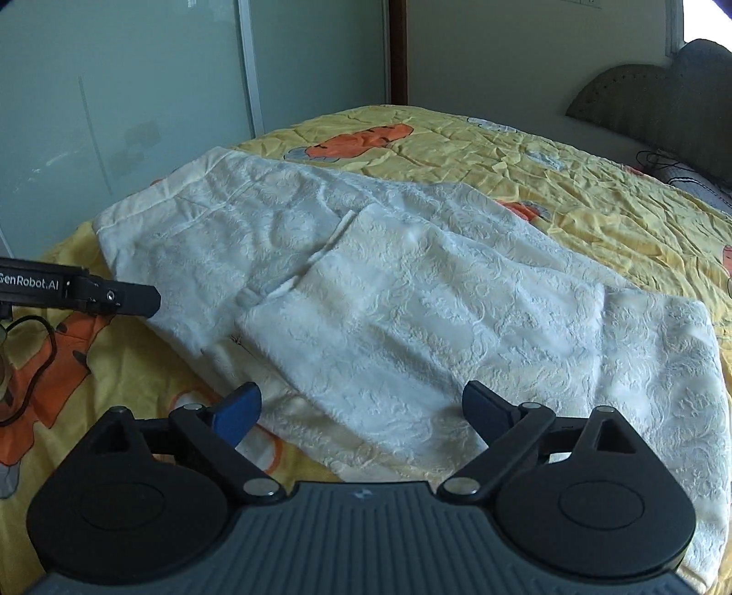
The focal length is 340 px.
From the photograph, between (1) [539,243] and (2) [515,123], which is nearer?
(1) [539,243]

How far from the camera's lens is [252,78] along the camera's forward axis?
773 millimetres

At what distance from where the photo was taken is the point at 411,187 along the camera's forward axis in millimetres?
302

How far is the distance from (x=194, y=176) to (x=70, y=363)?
25.5 centimetres

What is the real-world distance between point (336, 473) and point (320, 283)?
0.357 feet

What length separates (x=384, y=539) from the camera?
0.04 m

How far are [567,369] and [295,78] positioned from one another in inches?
44.89

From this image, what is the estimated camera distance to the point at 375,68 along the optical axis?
1235 mm

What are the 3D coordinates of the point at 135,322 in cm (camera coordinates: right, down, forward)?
(-15.6, 1.2, 20.1)

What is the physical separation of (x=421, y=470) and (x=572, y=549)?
0.332ft

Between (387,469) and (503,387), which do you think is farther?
(503,387)

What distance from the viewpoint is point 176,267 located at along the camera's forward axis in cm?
22.1

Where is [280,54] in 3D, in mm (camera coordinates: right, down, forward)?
(-248, -783, 833)

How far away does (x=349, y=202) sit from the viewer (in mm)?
284

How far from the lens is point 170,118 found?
65.3 cm

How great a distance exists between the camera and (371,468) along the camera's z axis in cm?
13.0

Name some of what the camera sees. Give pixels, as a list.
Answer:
- black cable (54, 347)

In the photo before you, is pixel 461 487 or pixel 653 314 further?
pixel 653 314
